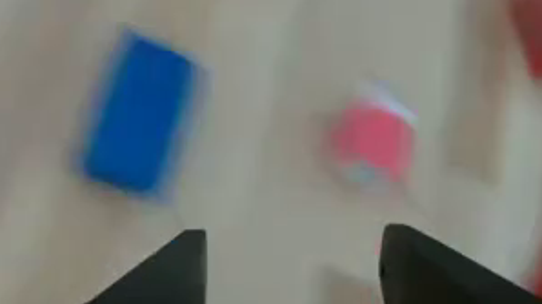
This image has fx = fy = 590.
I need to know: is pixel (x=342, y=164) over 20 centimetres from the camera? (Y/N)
Y

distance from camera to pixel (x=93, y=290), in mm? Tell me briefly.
Pixel (x=93, y=290) appears at a camera distance of 229 millimetres.

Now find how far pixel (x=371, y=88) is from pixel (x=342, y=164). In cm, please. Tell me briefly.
A string stretched from pixel (x=342, y=164) to pixel (x=371, y=88) would measure 4.8 centimetres.

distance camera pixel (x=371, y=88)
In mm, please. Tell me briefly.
From the lens, pixel (x=371, y=88) is about 314 millimetres away.

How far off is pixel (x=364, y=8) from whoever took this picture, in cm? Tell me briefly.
From the lens, pixel (x=364, y=8) is about 32.6 centimetres away.

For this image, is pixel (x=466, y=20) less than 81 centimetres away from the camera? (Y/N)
Y

